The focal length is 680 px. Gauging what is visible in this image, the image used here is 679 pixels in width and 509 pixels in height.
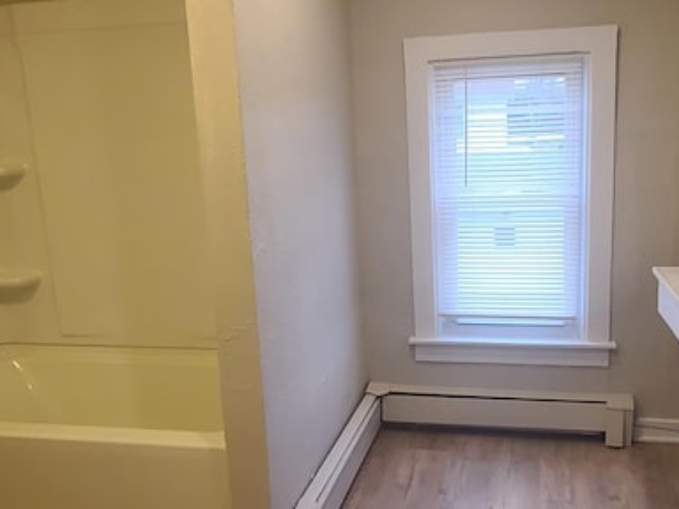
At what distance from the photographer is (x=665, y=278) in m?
2.44

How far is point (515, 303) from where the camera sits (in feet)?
9.89

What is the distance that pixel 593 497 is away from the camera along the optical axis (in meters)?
2.52

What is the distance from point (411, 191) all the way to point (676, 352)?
1341mm

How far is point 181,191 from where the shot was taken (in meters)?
2.80

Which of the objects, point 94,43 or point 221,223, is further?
point 94,43

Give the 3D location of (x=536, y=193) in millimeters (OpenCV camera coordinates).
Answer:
(844, -261, 2864)

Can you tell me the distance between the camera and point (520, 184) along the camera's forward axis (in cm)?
288

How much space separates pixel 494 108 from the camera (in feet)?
9.31

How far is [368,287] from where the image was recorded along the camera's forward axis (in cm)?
317

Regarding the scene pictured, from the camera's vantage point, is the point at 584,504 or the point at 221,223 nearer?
the point at 221,223

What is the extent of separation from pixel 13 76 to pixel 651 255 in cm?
271

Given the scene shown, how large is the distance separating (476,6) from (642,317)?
149 centimetres

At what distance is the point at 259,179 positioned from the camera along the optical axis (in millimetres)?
1974

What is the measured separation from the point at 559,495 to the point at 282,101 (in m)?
1.77

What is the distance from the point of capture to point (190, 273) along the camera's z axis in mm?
2862

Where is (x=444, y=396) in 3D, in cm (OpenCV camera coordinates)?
(49, 65, 311)

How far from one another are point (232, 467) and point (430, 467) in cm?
107

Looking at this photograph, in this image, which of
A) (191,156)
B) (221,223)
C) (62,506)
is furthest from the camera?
(191,156)

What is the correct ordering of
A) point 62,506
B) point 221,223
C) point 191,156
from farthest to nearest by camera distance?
point 191,156, point 62,506, point 221,223

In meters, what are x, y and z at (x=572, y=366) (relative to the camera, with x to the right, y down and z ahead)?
(1.04, 0.50, 2.97)

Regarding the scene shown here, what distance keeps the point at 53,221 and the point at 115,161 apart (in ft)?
1.30

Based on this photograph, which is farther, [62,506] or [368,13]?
[368,13]
